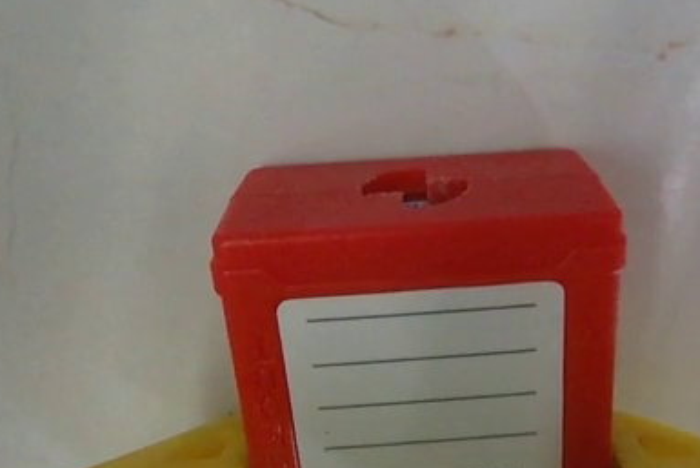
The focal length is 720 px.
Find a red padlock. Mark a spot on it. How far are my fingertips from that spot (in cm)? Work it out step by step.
Where the fingertips would meet: pixel (436, 449), depth ≈ 9.4 cm
Red padlock: pixel (420, 294), depth ≈ 6.7 cm
Ahead = object depth - fingertip depth = 6.7 - 9.4 = -2.7 cm
Right of the fingertips ≈ -0.2 cm
Down from the fingertips ≈ -2.4 cm
Total distance = √(ahead² + right² + down²) = √((-2.7)² + (-0.2)² + (-2.4)²) = 3.6 cm
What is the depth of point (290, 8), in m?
0.077
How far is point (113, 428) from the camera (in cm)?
9.5
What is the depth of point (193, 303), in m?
0.089
